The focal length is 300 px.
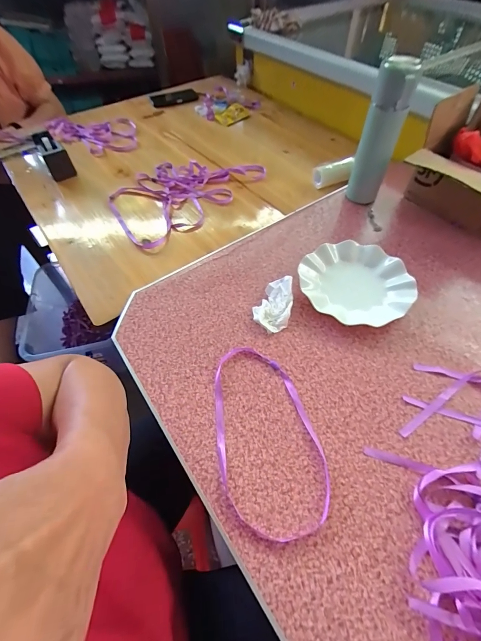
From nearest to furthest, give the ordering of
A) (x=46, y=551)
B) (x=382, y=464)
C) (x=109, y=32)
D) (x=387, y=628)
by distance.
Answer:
1. (x=46, y=551)
2. (x=387, y=628)
3. (x=382, y=464)
4. (x=109, y=32)

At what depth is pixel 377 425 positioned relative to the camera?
401 mm

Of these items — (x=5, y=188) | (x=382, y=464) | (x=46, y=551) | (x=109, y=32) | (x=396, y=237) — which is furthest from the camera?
(x=109, y=32)

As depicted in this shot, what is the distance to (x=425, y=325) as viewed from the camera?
1.592 feet

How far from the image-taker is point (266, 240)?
612 mm

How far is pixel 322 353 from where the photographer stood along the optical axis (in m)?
0.465

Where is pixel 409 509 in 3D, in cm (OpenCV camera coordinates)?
(19.3, 21.5, 34.8)

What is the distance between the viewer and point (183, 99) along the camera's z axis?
40.72 inches

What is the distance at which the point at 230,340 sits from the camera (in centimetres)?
48.1

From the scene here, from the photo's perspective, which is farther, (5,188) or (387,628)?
(5,188)

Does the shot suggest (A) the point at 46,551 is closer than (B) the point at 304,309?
Yes

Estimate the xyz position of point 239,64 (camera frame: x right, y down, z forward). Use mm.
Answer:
(-4, -878, 1046)

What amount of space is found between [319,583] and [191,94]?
1330mm

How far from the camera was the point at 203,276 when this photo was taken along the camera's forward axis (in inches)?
22.06

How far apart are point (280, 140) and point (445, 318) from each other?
2.320ft

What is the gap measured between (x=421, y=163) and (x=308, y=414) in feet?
1.593

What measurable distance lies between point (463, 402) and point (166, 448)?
0.496 meters

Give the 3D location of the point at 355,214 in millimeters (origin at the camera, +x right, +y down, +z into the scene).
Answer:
(243, -225, 645)

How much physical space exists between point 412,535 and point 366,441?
0.335ft

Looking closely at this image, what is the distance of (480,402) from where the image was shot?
41.2 centimetres

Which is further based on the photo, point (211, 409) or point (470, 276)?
point (470, 276)

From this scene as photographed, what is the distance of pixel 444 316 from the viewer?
0.494 metres

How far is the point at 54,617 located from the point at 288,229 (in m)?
0.610
